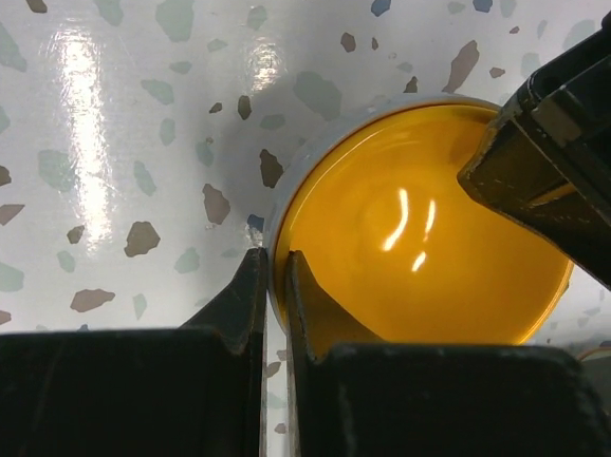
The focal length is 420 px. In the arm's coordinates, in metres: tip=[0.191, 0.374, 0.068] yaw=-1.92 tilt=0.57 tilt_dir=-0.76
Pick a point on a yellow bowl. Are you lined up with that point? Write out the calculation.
Yellow bowl: pixel (428, 267)
Where the gripper would land: (248, 206)
Offset right in the image ≈ 0.072 m
Offset up in the image ≈ -0.020 m
Image right, in the arm's axes = (cos(yaw), sin(yaw)) = (cos(-1.92), sin(-1.92)) = (-0.342, -0.940)
Image up, in the arm's axes = (-sin(yaw), cos(yaw)) = (0.940, -0.342)
Move = offset right × image right + offset up × image up = 0.072 × (-0.342, -0.940) + (-0.020) × (0.940, -0.342) = (-0.043, -0.061) m
Goal = tip + move = (0.191, 0.374) + (-0.043, -0.061) = (0.148, 0.313) m
Length of the move = √((-0.043)² + (-0.061)²) = 0.075 m
Lined up (within 0.02 m)? 0.075 ≥ 0.02, so no
